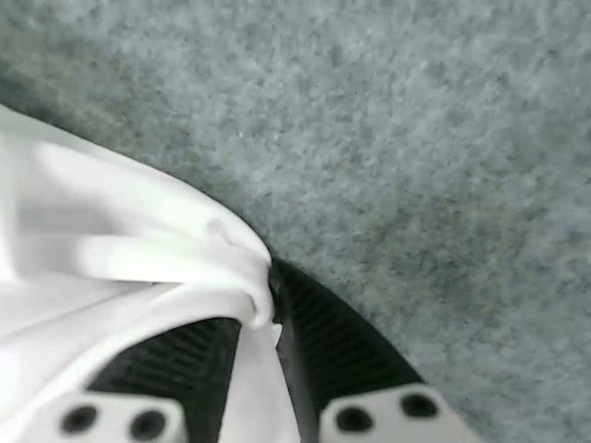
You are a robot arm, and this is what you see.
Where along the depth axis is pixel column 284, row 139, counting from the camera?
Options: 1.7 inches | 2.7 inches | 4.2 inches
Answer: 4.2 inches
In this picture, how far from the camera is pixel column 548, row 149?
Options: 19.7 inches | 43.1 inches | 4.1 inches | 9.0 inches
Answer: 4.1 inches
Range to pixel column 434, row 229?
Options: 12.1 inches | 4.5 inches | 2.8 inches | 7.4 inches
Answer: 4.5 inches
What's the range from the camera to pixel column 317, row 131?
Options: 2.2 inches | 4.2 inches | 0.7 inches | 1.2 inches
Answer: 4.2 inches
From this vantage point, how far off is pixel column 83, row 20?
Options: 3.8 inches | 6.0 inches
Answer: 3.8 inches
